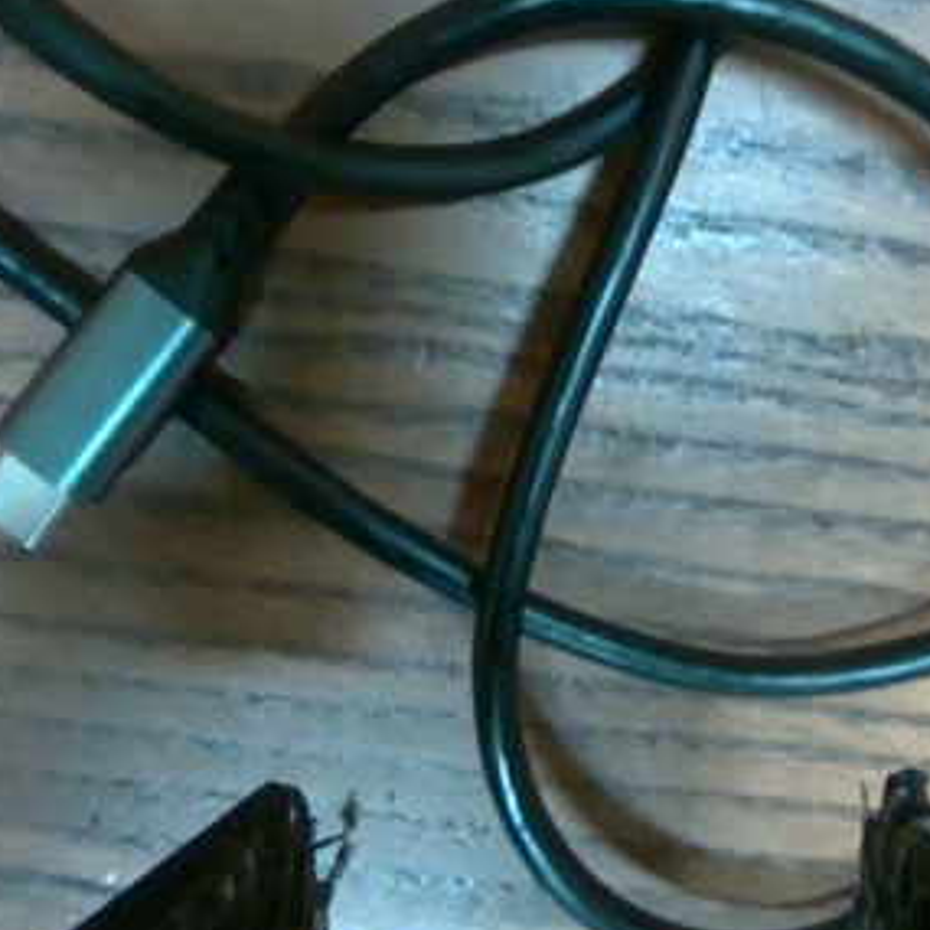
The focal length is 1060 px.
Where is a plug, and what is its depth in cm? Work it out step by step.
Position in the image: (86, 419)
Edges: (1, 526), (221, 242)
Size in the image = sqrt((221 - 1)^2 + (526 - 242)^2) = 359 px
Actual size ≈ 3.4 cm
Distance from the camera = focal length * actual size / size in the image = 1060 * 3.4 / 359 = 10.0 cm
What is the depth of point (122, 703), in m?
0.115
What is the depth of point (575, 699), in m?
0.124
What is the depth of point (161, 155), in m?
0.105
